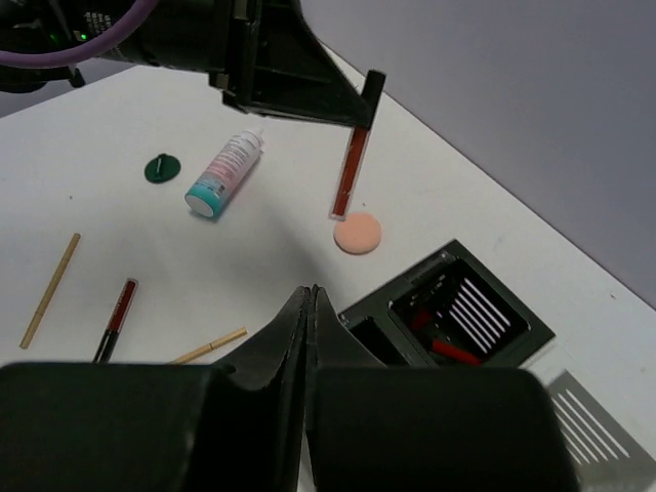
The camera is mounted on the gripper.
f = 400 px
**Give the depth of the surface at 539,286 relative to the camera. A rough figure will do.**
Looks like 454 millimetres.

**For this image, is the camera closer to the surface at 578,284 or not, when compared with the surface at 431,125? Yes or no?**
Yes

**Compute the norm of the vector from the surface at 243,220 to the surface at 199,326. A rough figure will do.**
Best guess: 149 millimetres.

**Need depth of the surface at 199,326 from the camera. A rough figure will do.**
I'd say 447 millimetres.

